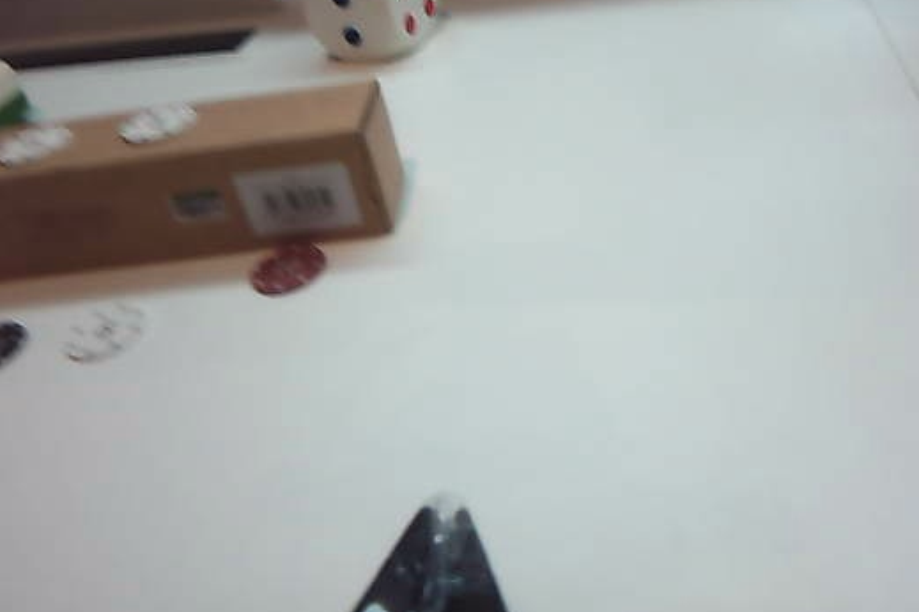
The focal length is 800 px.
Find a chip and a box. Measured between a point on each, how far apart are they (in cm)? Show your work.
Chip: at (287, 269), depth ~ 42.5 cm
Box: at (156, 202), depth ~ 42.9 cm
Offset across the image ~ 7.9 cm
Depth offset = 42.9 - 42.5 = 0.4 cm
Straight-line distance = sqrt(offset across the image**2 + depth offset**2) = sqrt(7.9**2 + 0.4**2) = 7.9 cm
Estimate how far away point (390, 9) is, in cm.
61.5
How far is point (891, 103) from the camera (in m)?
0.473
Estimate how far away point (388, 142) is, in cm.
45.7
